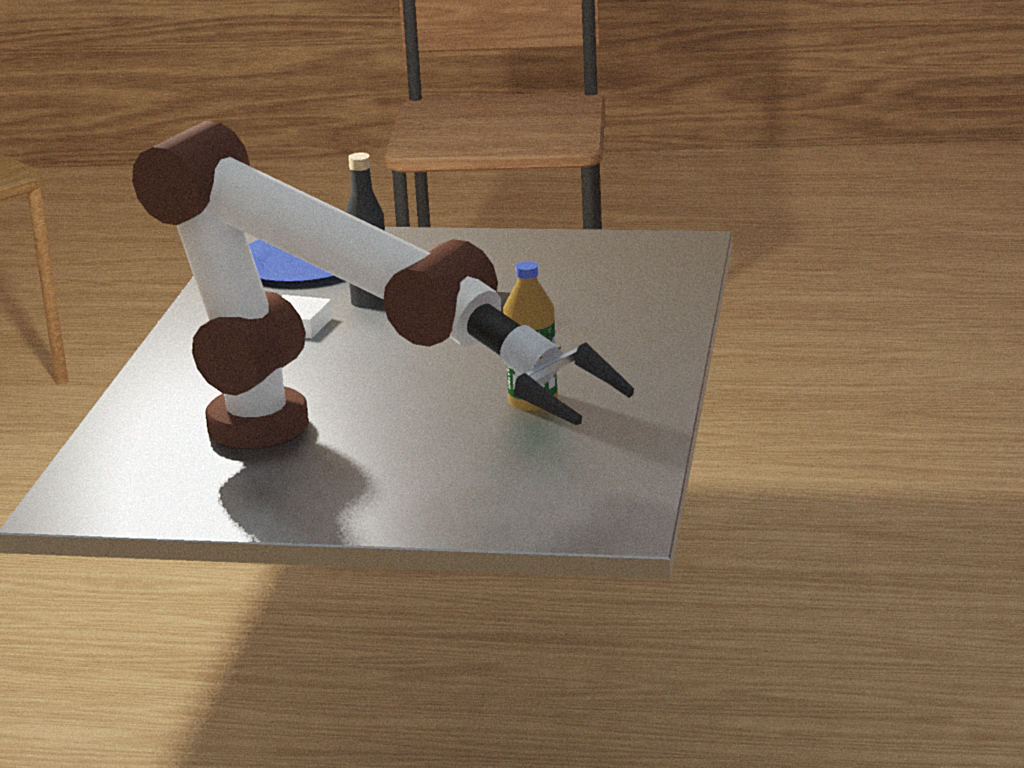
Q: depth of pixel (x=179, y=206)
Round it.
A: The estimated depth of pixel (x=179, y=206) from the camera is 2.8 m.
Q: Check if pixel (x=151, y=474) is closer to camera than pixel (x=425, y=573). True or false?
A: true
Q: What's the distance between pixel (x=229, y=325) and pixel (x=275, y=260)? Round it.
A: From pixel (x=229, y=325) to pixel (x=275, y=260) it is 0.7 m.
